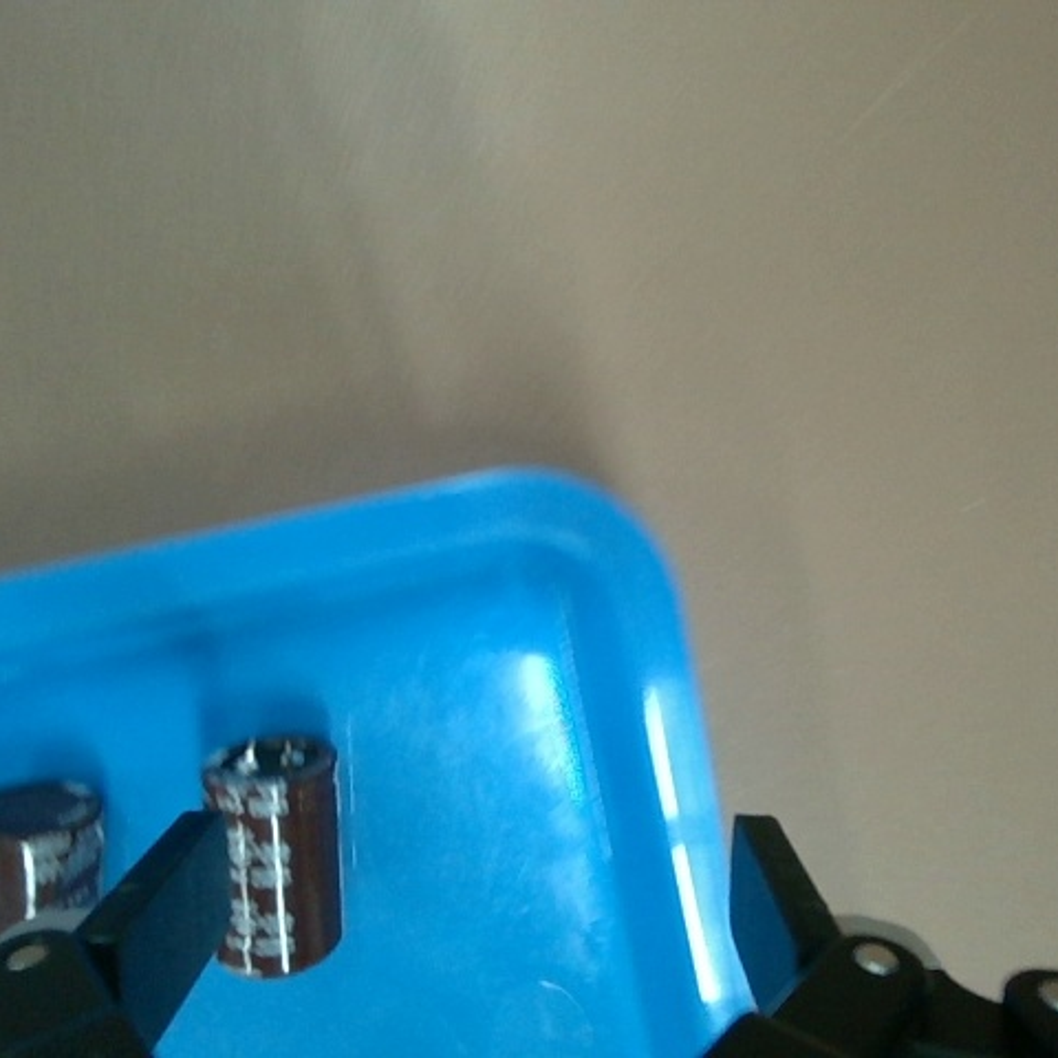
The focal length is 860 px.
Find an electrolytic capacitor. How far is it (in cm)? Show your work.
Location: (272, 856)
Opposite edges: (268, 737), (281, 977)
Size in the image = sqrt((281 - 268)^2 + (977 - 737)^2) = 240 px
True size ≈ 5.1 cm
Depth = focal length * true size / size in the image = 860 * 5.1 / 240 = 18.3 cm
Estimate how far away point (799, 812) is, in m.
0.229
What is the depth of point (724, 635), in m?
0.219
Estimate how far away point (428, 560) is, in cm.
17.6
